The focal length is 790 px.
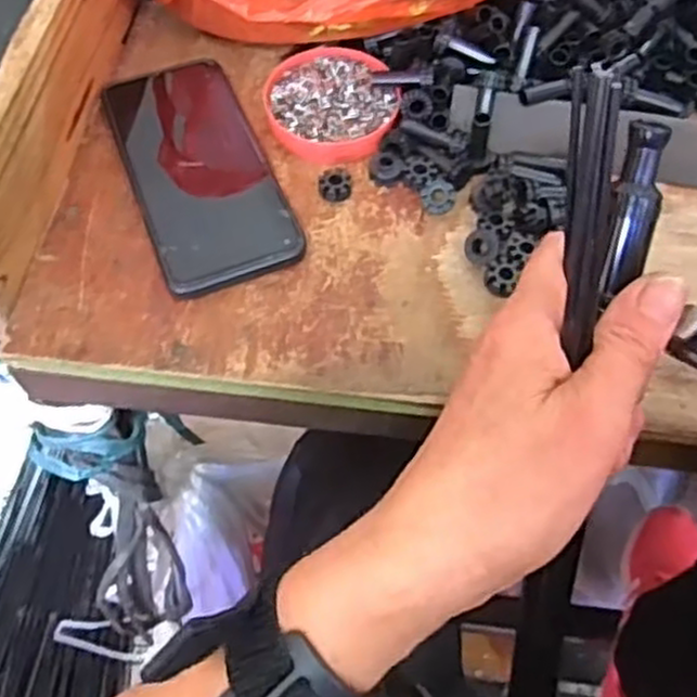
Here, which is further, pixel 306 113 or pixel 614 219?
pixel 306 113

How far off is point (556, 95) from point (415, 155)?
0.09 metres

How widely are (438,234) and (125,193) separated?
7.03 inches

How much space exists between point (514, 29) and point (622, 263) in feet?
0.81

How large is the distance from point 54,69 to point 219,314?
159 mm

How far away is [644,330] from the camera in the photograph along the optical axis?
0.843ft

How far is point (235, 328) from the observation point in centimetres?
40.1

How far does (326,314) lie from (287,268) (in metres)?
0.04

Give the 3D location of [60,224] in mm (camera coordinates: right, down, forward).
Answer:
(-162, -70, 432)

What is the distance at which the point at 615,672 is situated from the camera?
0.83m

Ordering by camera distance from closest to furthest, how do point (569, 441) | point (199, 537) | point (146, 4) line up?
point (569, 441), point (146, 4), point (199, 537)

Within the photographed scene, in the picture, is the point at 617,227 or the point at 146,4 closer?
the point at 617,227

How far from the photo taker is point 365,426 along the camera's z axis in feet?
1.34

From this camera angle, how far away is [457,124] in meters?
0.45

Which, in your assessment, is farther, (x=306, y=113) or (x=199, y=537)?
(x=199, y=537)

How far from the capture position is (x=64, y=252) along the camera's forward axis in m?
0.42

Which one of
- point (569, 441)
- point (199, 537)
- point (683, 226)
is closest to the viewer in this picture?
point (569, 441)

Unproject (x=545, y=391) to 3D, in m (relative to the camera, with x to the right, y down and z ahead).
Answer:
(0.060, 0.012, 0.249)

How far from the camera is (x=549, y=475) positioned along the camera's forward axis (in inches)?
9.48

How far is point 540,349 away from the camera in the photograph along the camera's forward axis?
25.5 cm

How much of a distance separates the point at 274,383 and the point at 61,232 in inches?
6.00

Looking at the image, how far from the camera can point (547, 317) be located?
26.0cm

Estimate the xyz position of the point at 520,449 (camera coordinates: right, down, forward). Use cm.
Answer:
(5.1, 2.8, 24.4)
